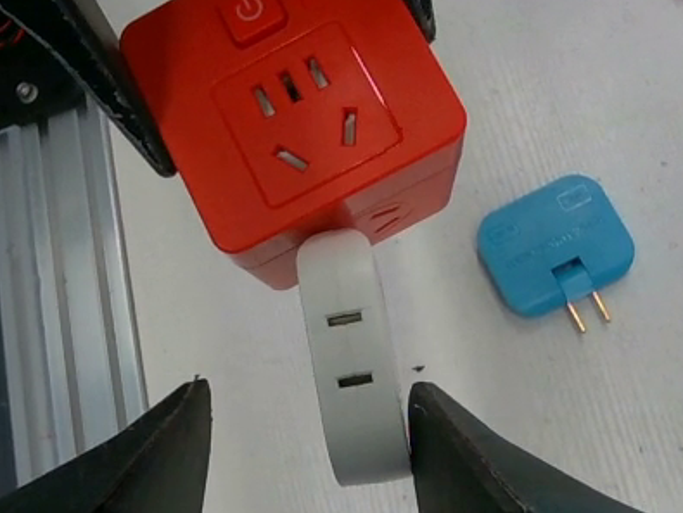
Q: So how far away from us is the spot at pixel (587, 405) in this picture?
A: 32.6 centimetres
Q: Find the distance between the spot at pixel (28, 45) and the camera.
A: 45.1 centimetres
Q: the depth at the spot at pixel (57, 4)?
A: 12.6 centimetres
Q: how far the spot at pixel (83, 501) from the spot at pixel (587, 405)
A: 29.1 centimetres
